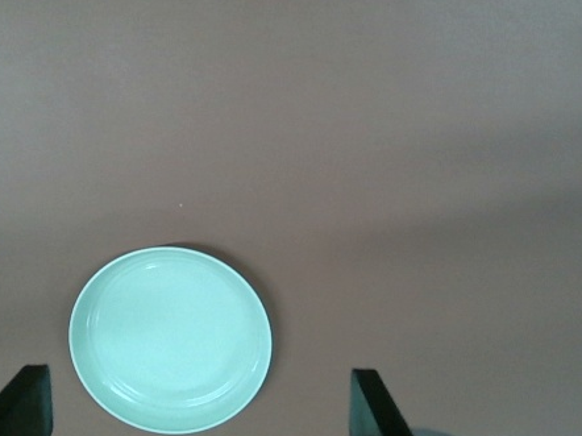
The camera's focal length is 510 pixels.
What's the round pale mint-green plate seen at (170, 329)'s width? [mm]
around 197 mm
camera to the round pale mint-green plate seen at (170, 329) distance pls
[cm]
around 51.2 cm
